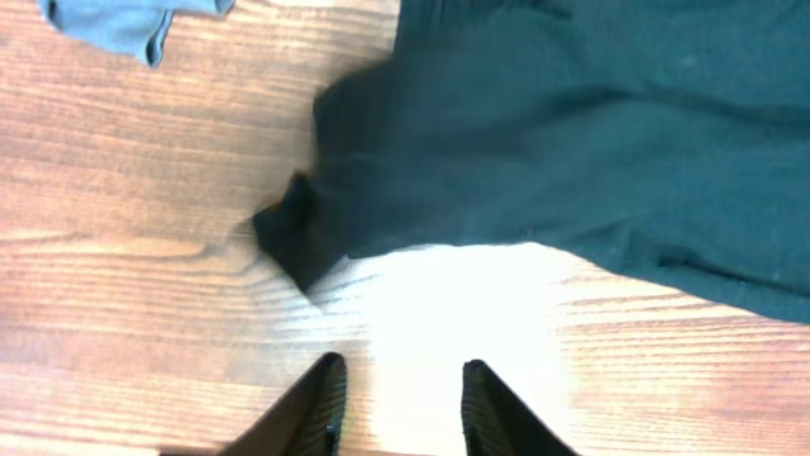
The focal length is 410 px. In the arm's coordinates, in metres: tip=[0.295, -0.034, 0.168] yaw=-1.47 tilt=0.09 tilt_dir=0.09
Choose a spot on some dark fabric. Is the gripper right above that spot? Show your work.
Dark fabric: at (584, 126)
Spot straight below the gripper: (405, 182)
Offset right in the picture ≈ 0.108 m
Offset up in the picture ≈ 0.036 m
Picture right, in the arm's axes = (cos(yaw), sin(yaw)) = (cos(-1.47), sin(-1.47)) = (0.101, -0.995)
Picture up, in the arm's axes = (-sin(yaw), cos(yaw)) = (0.995, 0.101)
Move = offset right × picture right + offset up × picture up = 0.108 × (0.101, -0.995) + 0.036 × (0.995, 0.101) = (0.047, -0.104) m
New position = tip + move = (0.295, -0.034) + (0.047, -0.104) = (0.342, -0.138) m
Distance to move = √(0.047² + (-0.104)²) = 0.114 m
Lined up (within 0.02 m)? 0.114 ≥ 0.02, so no
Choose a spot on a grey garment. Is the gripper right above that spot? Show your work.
Grey garment: at (122, 25)
Spot straight below the gripper: (405, 182)
Offset right in the picture ≈ -0.151 m
Offset up in the picture ≈ 0.087 m
Picture right, in the arm's axes = (cos(yaw), sin(yaw)) = (cos(-1.47), sin(-1.47)) = (0.101, -0.995)
Picture up, in the arm's axes = (-sin(yaw), cos(yaw)) = (0.995, 0.101)
Move = offset right × picture right + offset up × picture up = -0.151 × (0.101, -0.995) + 0.087 × (0.995, 0.101) = (0.071, 0.159) m
New position = tip + move = (0.295, -0.034) + (0.071, 0.159) = (0.366, 0.125) m
Distance to move = √(0.071² + 0.159²) = 0.174 m
Lined up (within 0.02 m)? 0.174 ≥ 0.02, so no
